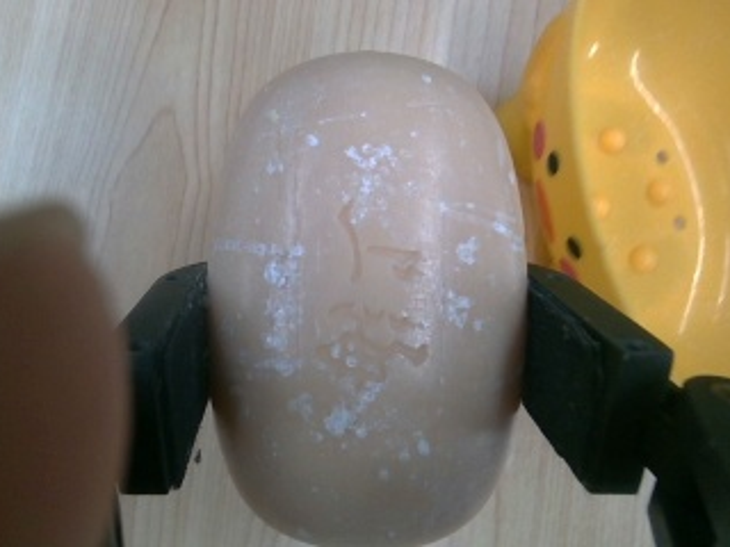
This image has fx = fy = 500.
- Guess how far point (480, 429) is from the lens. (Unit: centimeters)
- Approx. 8.0 cm
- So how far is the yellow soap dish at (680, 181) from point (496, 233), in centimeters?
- Approx. 10.2 cm
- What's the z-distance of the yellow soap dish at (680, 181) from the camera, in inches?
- Approx. 6.0 in
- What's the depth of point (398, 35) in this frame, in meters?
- Approx. 0.168 m
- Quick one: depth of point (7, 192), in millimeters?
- Approx. 143 mm
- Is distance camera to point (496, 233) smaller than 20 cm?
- Yes
